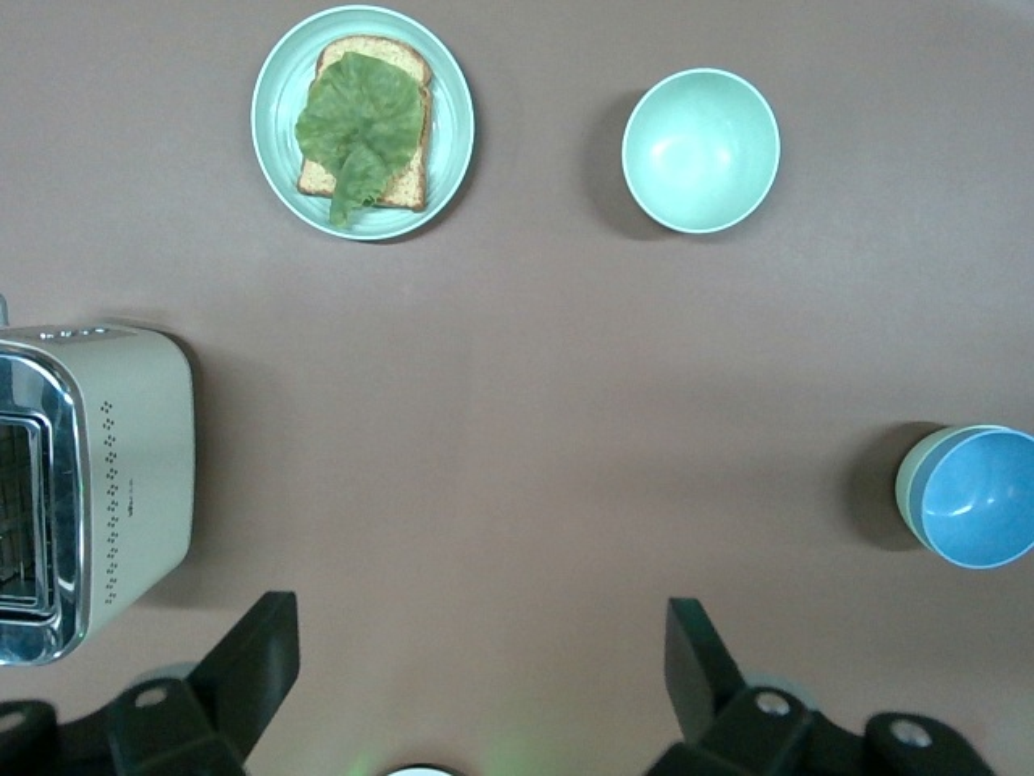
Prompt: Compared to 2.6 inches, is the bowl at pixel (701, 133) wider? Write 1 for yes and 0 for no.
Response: 1

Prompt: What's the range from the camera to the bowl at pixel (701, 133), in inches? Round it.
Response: approximately 22 inches

